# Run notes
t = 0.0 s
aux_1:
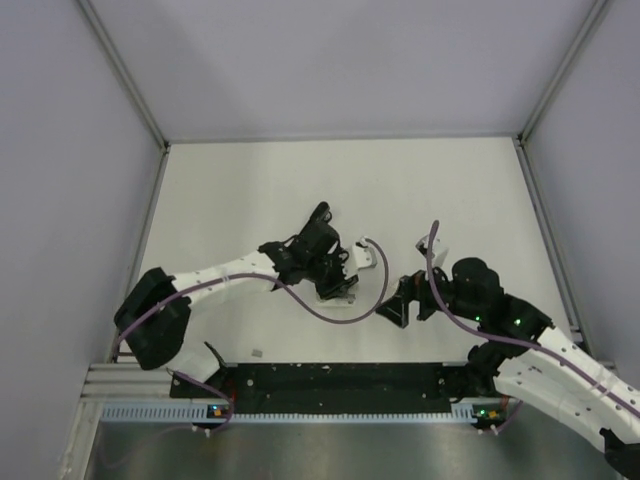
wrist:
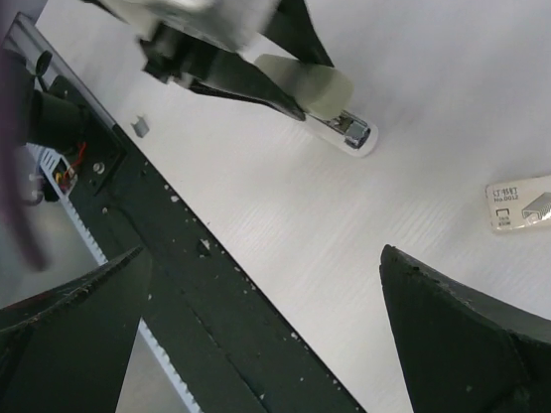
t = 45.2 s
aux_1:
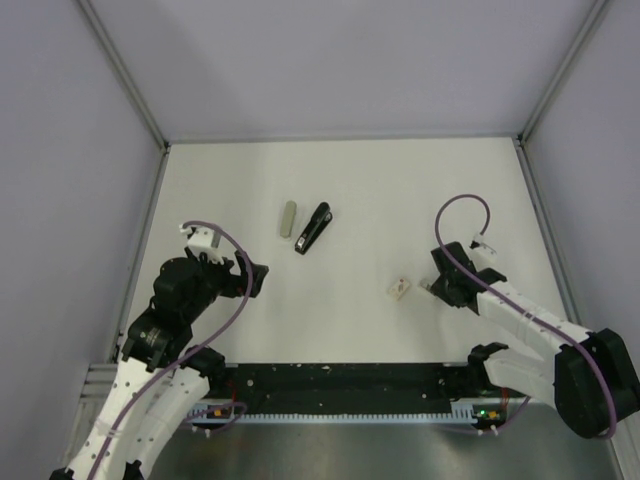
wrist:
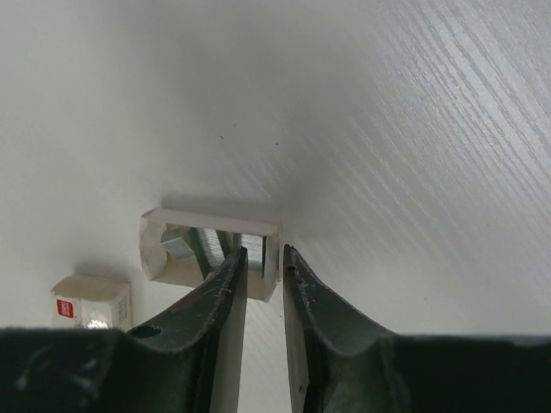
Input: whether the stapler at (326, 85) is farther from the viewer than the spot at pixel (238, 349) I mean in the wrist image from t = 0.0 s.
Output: Nope.
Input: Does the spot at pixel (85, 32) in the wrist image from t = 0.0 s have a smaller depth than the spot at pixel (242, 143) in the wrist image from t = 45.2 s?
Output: Nope.
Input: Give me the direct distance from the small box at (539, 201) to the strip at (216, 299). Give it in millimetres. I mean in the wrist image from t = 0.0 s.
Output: 260
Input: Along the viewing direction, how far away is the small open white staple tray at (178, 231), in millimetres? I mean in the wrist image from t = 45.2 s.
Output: 158
